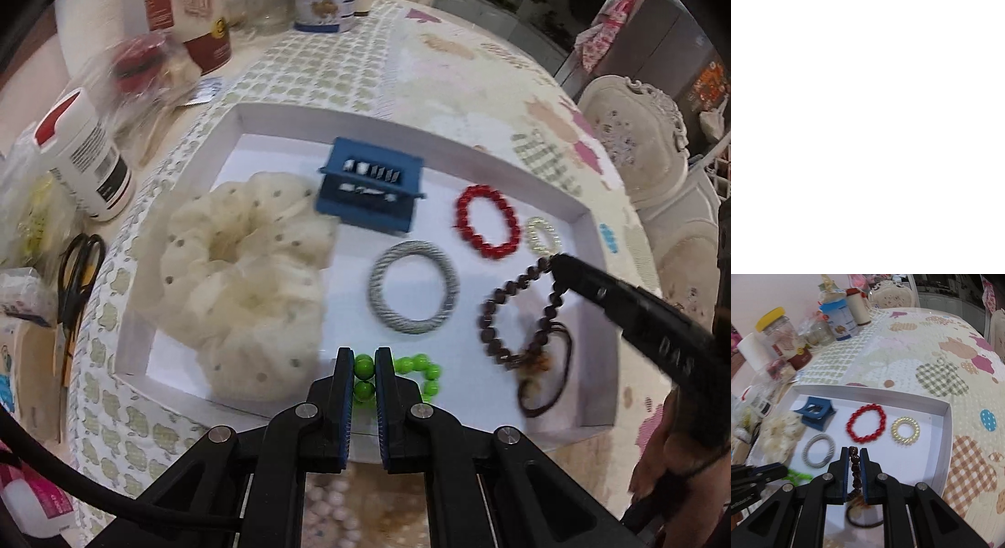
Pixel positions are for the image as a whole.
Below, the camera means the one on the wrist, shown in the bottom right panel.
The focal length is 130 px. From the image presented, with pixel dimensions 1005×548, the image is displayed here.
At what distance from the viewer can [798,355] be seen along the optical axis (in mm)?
381

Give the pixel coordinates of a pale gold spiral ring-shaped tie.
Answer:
[905, 431]

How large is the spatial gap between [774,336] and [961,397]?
1.751 ft

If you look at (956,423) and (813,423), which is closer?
(956,423)

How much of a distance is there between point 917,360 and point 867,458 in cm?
25.5

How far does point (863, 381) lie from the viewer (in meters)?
0.27

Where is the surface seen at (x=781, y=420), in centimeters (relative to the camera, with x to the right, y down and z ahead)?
(-17.6, 1.9, 21.9)

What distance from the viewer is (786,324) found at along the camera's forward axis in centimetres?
29.9

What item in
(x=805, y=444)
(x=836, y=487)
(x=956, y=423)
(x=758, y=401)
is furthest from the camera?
(x=758, y=401)

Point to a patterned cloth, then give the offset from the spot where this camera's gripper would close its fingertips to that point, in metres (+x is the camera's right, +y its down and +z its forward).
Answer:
[932,358], offset (0.169, -0.168, 0.136)

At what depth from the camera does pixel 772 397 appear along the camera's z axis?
1.075 feet

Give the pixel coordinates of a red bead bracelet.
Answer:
[867,424]

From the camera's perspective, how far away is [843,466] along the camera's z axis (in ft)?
0.30

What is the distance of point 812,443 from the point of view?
0.665 ft

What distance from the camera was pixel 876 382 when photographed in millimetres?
257

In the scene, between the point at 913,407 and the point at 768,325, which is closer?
the point at 913,407

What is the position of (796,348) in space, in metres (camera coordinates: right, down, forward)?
(-0.240, -0.226, 0.365)

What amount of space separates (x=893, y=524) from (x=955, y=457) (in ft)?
0.48

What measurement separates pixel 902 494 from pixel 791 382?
43.3cm

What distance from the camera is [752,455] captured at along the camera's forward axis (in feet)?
0.62
